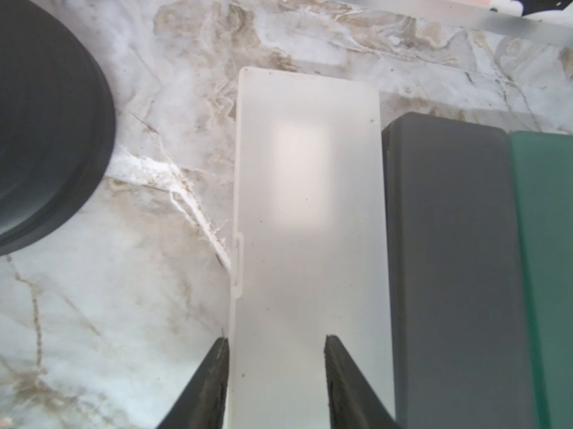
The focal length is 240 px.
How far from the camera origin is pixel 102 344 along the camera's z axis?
104 mm

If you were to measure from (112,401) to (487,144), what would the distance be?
0.707ft

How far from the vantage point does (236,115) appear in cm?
13.0

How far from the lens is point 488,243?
12.3 centimetres

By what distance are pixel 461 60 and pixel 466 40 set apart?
0.018m

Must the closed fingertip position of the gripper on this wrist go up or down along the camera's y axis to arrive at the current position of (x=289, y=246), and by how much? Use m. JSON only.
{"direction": "up", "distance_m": 0.035}

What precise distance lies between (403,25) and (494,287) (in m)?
0.160

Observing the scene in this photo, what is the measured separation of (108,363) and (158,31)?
156mm

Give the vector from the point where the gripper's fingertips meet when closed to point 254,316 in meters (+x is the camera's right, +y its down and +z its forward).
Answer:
(-0.013, -0.003, 0.023)

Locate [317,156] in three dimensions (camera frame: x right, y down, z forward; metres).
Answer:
(0.017, -0.030, 0.135)

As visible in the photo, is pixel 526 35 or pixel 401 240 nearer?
pixel 401 240

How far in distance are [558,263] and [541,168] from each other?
0.157ft

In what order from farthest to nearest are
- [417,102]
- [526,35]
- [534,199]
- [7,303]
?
[526,35] → [417,102] → [534,199] → [7,303]

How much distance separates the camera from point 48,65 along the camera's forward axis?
3.86 inches

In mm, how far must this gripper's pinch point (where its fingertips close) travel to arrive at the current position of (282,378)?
33

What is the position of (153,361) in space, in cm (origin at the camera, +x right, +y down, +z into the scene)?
(-6.1, 6.2, 10.7)

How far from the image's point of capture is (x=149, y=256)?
112mm

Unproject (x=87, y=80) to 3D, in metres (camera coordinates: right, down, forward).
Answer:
(-0.088, -0.055, 0.102)

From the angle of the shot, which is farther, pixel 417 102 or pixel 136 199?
pixel 417 102

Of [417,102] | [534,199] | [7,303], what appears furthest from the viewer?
[417,102]

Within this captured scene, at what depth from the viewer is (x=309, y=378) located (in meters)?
0.120

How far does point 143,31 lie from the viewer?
0.125m

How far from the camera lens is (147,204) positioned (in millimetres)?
115

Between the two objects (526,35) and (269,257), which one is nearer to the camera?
(269,257)

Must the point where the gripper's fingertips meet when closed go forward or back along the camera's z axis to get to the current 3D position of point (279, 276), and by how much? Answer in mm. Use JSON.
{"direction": "forward", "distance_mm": 27}

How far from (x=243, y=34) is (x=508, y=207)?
16.9 cm

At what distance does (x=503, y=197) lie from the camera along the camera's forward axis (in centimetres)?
12.9
